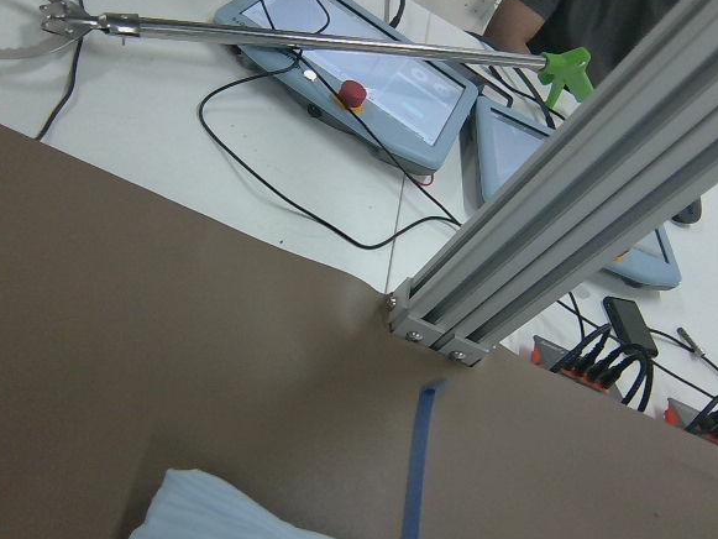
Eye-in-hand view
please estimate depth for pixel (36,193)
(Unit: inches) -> Estimated at 12.3 inches.
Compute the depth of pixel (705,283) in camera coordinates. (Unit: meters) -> 0.810 meters.
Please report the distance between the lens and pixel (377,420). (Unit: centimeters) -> Pixel (377,420) sits about 33.0 centimeters away.
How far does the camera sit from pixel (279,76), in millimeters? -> 613 millimeters from the camera.
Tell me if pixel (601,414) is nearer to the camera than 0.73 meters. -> yes
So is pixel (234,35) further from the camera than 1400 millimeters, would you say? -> no
